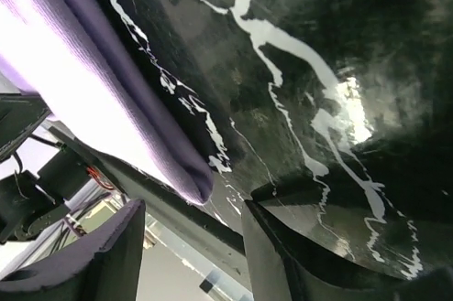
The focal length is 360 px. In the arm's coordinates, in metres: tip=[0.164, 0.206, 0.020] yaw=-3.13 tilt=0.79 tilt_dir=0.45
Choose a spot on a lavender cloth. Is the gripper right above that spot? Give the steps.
Lavender cloth: at (26, 9)
Spot straight below the gripper: (205, 193)
Gap right in the image ≈ -0.067 m
Gap up in the image ≈ 0.063 m
Image right, in the arm's axes = (cos(yaw), sin(yaw)) = (cos(-3.13), sin(-3.13)) = (-1.000, -0.012)
Image up, in the arm's axes = (-sin(yaw), cos(yaw)) = (0.012, -1.000)
Move = gap right × image right + gap up × image up = -0.067 × (-1.000, -0.012) + 0.063 × (0.012, -1.000) = (0.068, -0.062) m
Target = tip + move = (0.164, 0.206) + (0.068, -0.062) = (0.232, 0.144) m
Distance to move = √(0.068² + (-0.062)²) = 0.092 m
Lined up (within 0.02 m)? 0.092 ≥ 0.02, so no
